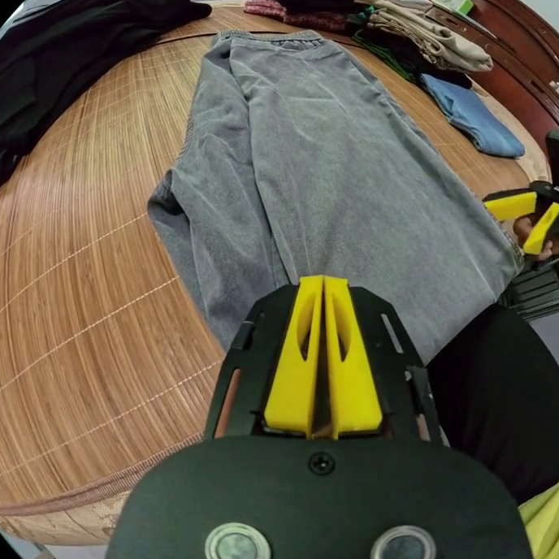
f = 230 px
Question: Please report the distance between the lens and the spot at (292, 146). Use mm. Reply in plain English.
Answer: By my estimate, the spot at (292, 146) is 299 mm from the camera.

Question: The spot at (439, 114) — depth? Use mm. Reply in plain English.
Answer: The spot at (439, 114) appears at a camera distance of 546 mm.

Question: What's the camera depth reading for the spot at (284, 244)? Use mm. Reply in plain English.
Answer: Seen from the camera, the spot at (284, 244) lies at a depth of 249 mm.

Question: How far back from the lens is the spot at (147, 179)? Use mm. Reply in plain English.
Answer: From where the picture was taken, the spot at (147, 179) is about 279 mm away.

